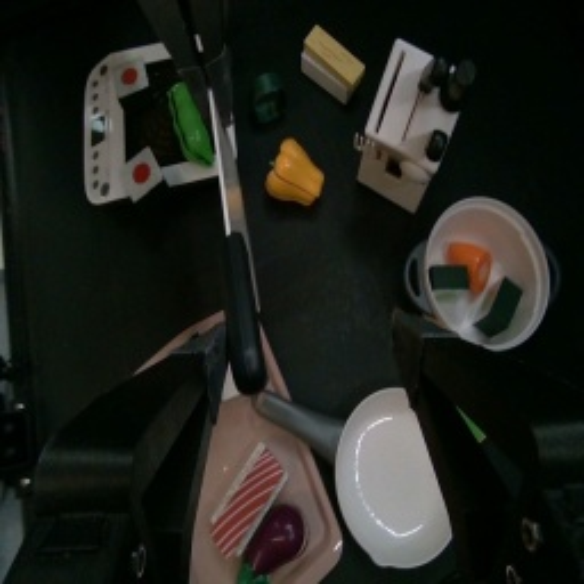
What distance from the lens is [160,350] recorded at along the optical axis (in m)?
0.401

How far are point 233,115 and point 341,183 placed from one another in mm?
155

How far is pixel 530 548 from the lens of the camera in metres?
0.075

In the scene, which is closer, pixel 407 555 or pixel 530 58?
pixel 407 555

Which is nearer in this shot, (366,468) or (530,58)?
(366,468)

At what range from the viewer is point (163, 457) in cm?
8.6

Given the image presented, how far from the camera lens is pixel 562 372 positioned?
1.241 ft

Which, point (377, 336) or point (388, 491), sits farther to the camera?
point (377, 336)

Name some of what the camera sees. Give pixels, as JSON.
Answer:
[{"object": "cleaver", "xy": [231, 229]}]

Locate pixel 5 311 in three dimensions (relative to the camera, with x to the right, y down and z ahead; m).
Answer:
(-0.334, 0.010, 0.414)

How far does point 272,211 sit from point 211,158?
83 millimetres

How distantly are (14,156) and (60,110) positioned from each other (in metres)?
0.072

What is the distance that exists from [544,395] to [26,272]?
512 millimetres

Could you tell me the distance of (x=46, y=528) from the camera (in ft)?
0.230

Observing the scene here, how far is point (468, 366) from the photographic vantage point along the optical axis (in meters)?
0.097

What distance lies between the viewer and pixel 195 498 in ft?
0.358

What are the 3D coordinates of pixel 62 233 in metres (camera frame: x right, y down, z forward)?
(-0.280, -0.061, 0.434)

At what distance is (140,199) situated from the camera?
15.14 inches
